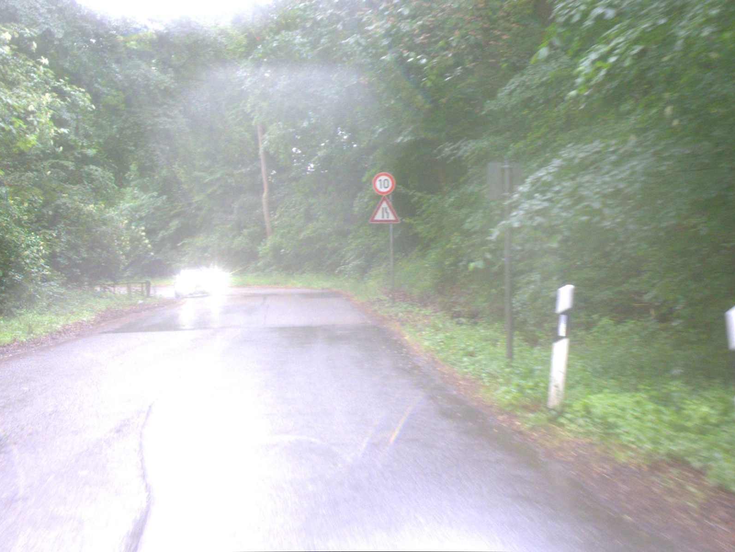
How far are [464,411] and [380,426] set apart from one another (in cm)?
149

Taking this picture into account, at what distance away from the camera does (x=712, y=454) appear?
11036 millimetres

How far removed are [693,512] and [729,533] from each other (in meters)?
0.54

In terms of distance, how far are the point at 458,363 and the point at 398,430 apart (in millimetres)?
7589

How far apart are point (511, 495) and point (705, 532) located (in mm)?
1588

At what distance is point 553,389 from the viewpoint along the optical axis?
14.8m

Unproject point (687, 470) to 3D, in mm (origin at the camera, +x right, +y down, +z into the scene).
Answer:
(2197, 1326, 10817)

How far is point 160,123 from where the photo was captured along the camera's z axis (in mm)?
63092

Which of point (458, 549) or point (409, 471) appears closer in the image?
point (458, 549)

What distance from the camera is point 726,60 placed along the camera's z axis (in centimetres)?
1830

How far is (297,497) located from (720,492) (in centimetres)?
262

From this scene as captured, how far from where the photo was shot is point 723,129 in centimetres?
1800

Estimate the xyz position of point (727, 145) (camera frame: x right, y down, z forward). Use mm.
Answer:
(4032, -1455, 17654)

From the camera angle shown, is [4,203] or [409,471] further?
[4,203]

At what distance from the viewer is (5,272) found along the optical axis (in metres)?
39.0

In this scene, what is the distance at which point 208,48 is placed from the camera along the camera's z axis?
74.9 metres

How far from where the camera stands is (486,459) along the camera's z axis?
11468 millimetres

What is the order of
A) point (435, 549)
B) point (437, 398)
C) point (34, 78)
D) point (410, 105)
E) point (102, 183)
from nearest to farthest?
point (435, 549)
point (437, 398)
point (34, 78)
point (410, 105)
point (102, 183)

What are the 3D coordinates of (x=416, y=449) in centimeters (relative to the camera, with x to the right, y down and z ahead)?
(38, 132, 1211)

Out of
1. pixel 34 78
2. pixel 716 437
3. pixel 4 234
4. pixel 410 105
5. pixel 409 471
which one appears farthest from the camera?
pixel 410 105

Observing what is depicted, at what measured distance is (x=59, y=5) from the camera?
131 ft

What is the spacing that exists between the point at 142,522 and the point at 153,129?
55220mm

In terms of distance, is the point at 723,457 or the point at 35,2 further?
the point at 35,2
